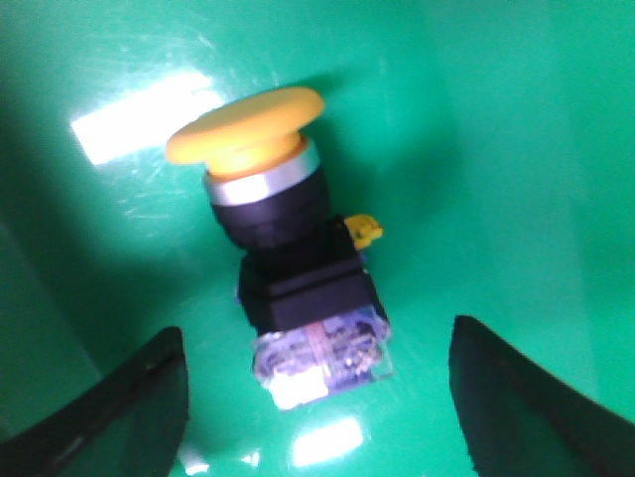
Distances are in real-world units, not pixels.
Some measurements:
Find the distance between the spot at (255, 221) and the spot at (581, 417).
Best guess: 7.2 centimetres.
Find the distance between the spot at (179, 372) and the spot at (574, 374).
Best guess: 14.0 centimetres.
Find the distance between the spot at (88, 102) and the spot at (267, 74).
Best guess: 4.7 centimetres.
between the spot at (255, 221) and the spot at (425, 184) which is further from camera
The spot at (425, 184) sits farther back.
Depth reading at the spot at (574, 374)?
I'd estimate 17.3 centimetres.
